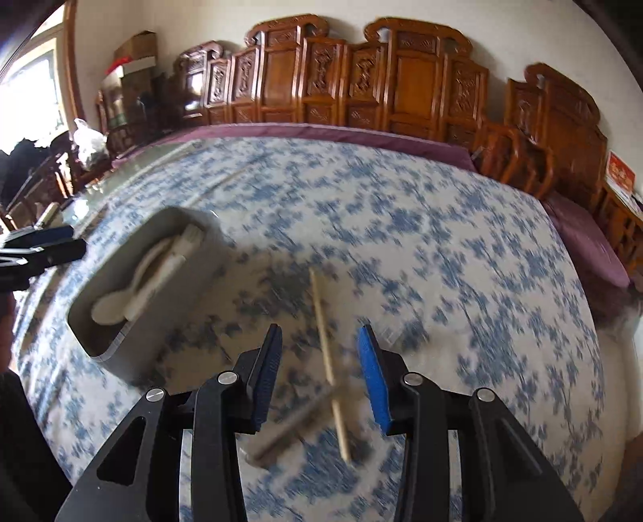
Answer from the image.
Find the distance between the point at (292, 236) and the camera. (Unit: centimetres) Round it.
Roughly 31 centimetres.
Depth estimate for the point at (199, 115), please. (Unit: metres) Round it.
Looks like 1.30 metres.
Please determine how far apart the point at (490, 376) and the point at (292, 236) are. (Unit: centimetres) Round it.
Around 28 centimetres, point to point.
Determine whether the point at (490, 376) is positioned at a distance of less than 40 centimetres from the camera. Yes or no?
Yes
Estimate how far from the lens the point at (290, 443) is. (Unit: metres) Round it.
I'd say 0.15 metres.
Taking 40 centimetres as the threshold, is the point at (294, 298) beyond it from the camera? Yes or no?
No
